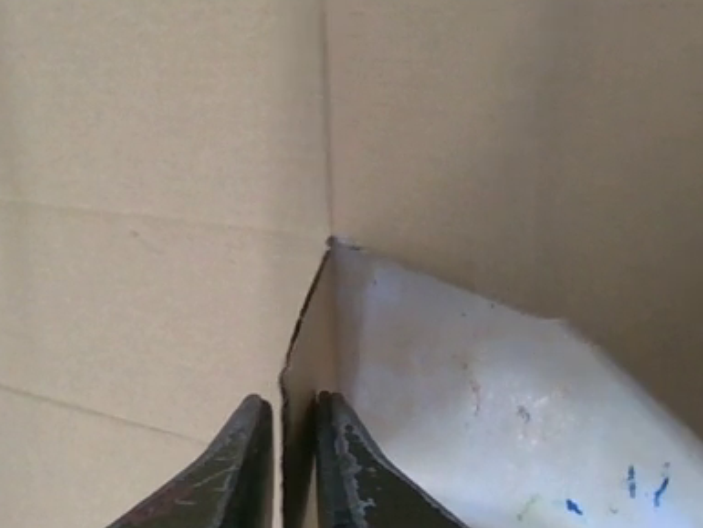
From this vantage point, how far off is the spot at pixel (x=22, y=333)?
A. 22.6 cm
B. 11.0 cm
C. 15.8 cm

A.

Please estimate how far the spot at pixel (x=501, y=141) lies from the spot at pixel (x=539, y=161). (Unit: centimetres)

0.8 cm

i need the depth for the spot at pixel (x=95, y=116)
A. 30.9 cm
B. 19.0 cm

B.

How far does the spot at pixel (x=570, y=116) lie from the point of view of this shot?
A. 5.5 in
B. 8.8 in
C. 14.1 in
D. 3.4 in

A.

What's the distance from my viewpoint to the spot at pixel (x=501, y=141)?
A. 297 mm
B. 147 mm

B.

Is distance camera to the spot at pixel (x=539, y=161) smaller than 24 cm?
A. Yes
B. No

A.

